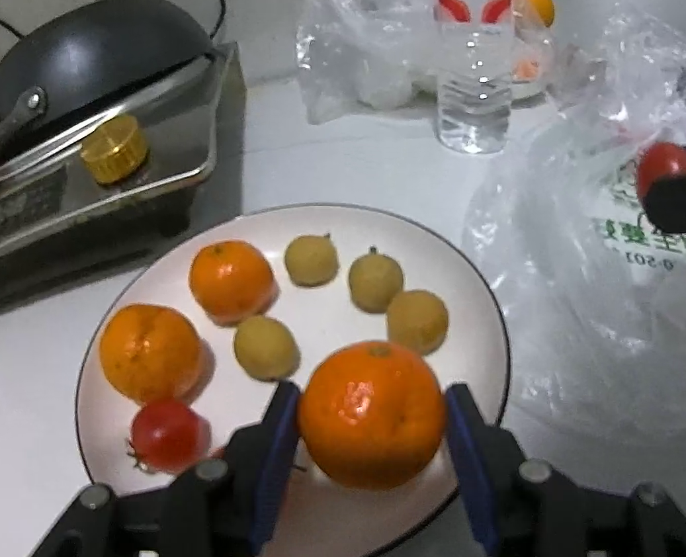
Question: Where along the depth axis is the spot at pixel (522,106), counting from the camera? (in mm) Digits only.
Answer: 387

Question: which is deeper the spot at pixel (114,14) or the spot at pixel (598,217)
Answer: spot at pixel (114,14)

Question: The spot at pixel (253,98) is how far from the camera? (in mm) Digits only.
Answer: 501

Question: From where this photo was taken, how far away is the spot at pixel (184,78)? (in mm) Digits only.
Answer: 304

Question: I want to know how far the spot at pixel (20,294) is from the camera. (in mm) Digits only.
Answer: 254

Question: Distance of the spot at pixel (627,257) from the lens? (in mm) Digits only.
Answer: 201

